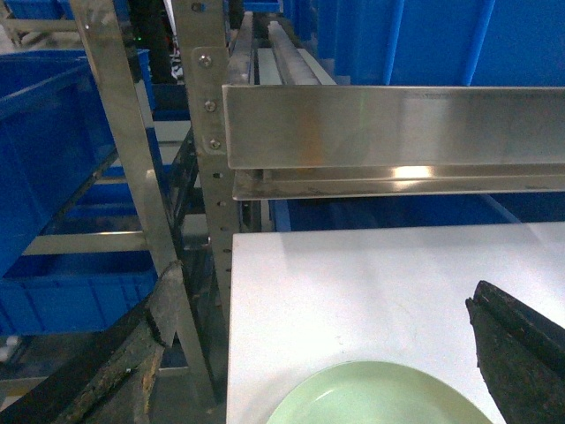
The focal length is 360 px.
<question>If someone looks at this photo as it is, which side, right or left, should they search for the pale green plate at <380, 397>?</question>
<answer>Right</answer>
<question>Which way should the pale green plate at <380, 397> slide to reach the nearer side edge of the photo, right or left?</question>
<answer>Right</answer>
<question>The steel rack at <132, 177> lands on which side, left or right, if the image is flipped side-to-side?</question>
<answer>Right</answer>
